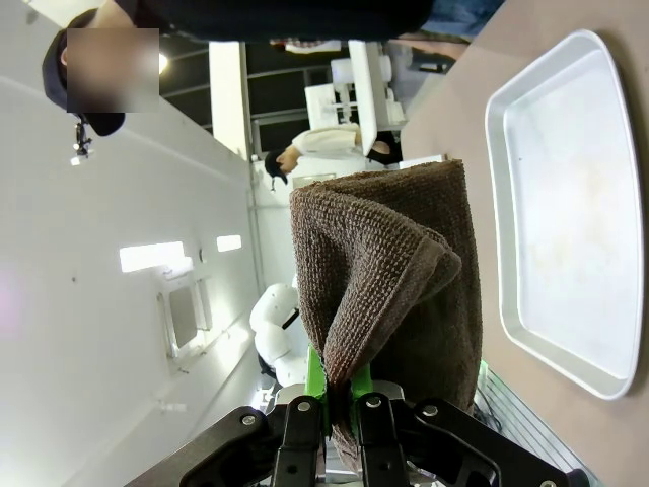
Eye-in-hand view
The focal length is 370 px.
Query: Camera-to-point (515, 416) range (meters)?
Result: About 0.78 m from the camera.
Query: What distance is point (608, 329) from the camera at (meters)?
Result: Depth: 0.29 m.
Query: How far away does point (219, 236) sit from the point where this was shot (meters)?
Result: It's 4.54 m away.
